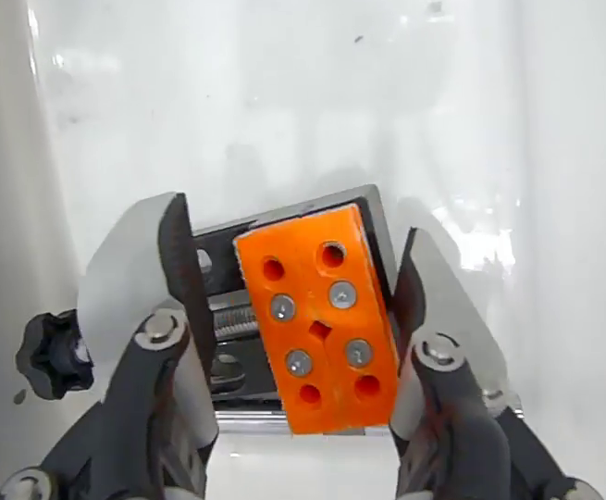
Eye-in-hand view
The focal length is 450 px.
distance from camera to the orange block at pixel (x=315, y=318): 112 mm.
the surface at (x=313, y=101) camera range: 146 mm.
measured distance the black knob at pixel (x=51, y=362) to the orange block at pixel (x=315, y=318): 90 mm.
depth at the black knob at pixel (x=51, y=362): 138 mm.
